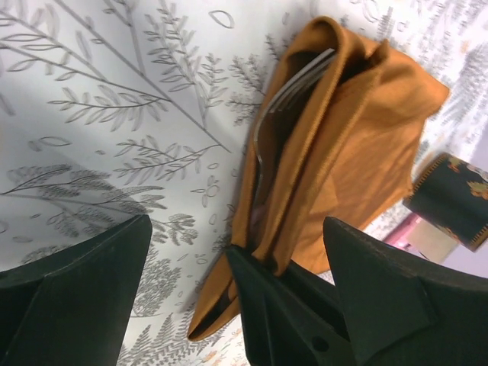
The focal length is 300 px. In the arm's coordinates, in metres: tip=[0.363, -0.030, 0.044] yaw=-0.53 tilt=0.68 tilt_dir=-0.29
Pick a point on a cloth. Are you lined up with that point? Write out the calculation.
Cloth: at (81, 47)
Spot straight below the gripper: (204, 191)
Error right in the image ≈ -0.039 m
Error up in the image ≈ 0.084 m
Image right, in the arm's axes = (cos(yaw), sin(yaw)) = (cos(-0.53), sin(-0.53)) = (0.863, -0.506)
Image up, in the arm's axes = (-sin(yaw), cos(yaw)) = (0.506, 0.863)
Move = error right × image right + error up × image up = -0.039 × (0.863, -0.506) + 0.084 × (0.506, 0.863) = (0.009, 0.092) m
Target = tip + move = (0.363, -0.030) + (0.009, 0.092) = (0.372, 0.062) m
Length of the move = √(0.009² + 0.092²) = 0.092 m
Lined up (within 0.02 m)? 0.092 ≥ 0.02, so no
